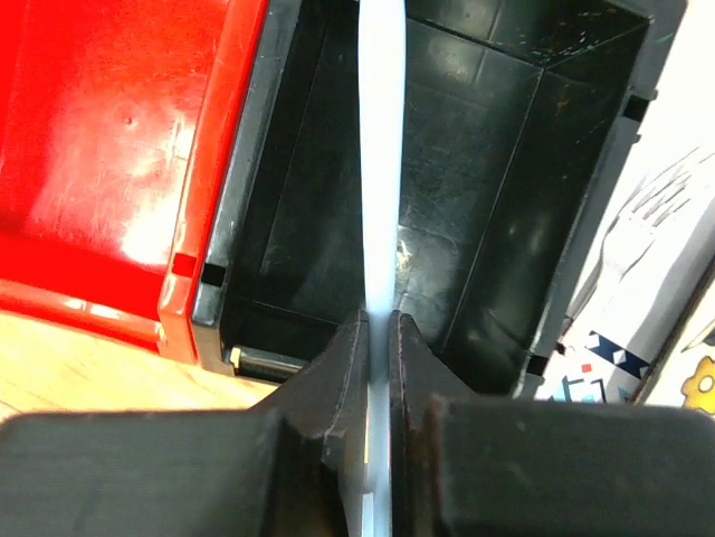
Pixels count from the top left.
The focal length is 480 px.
Q: I'd like to know how much farther the spot at pixel (253,118) is than the spot at pixel (392,354) from where the camera is. In mm, please. A rough figure will do.
A: Close to 37mm.
Q: What is the distance between the camera and the spot at pixel (133,144)? In mm, please. A rough figure will do.
A: The depth is 215mm.
Q: How distant is the spot at pixel (701,378) from the spot at pixel (492,288)? In mm, please. A rough figure will do.
A: About 133mm.
Q: The spot at pixel (492,288) vs the spot at pixel (701,378): is the first one nearer the camera? Answer yes or no.
A: Yes
Q: Between the spot at pixel (253,118) and the spot at pixel (34,231), what's the distance? In mm, please. A rough figure will do.
A: My estimate is 141mm.
Q: How far away does the spot at pixel (480,110) sit from the point where this was shot? In mm, please. A rough figure will do.
A: Maybe 216mm.
Q: From this vantage point, how far off is the spot at pixel (34,231)? In mm, please. A rough figure will do.
A: The spot at pixel (34,231) sits about 220mm away.
